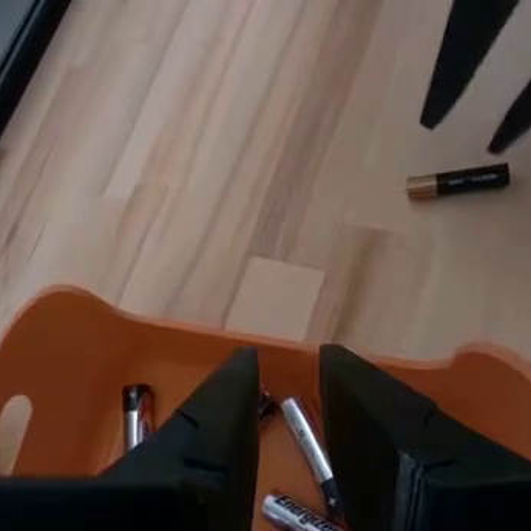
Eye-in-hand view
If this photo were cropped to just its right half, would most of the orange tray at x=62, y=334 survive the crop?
no
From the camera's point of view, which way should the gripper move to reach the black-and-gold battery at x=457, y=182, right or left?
right
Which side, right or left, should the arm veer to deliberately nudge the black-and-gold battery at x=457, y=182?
right
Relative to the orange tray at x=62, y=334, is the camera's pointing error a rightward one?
yes
